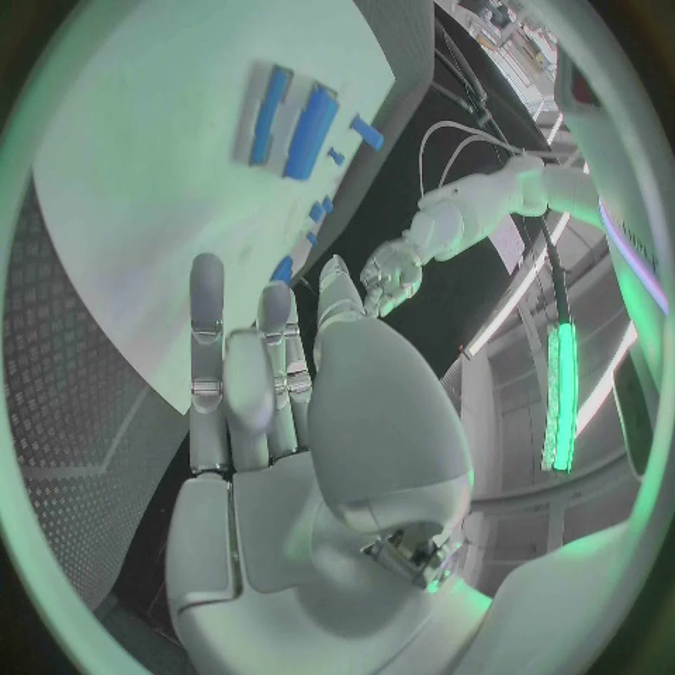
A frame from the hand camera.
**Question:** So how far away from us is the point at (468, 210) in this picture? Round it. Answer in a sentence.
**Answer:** That's 11 inches.

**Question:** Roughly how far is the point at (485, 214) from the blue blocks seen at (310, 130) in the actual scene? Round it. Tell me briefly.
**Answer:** Estimated: 15 inches.

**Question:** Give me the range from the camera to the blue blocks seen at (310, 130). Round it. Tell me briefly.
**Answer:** About 4 inches from the camera.

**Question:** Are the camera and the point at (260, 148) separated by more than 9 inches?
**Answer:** No

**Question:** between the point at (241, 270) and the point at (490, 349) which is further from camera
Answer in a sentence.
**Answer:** The point at (490, 349) is the more distant one.

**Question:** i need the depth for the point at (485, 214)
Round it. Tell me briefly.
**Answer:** Close to 11 inches.

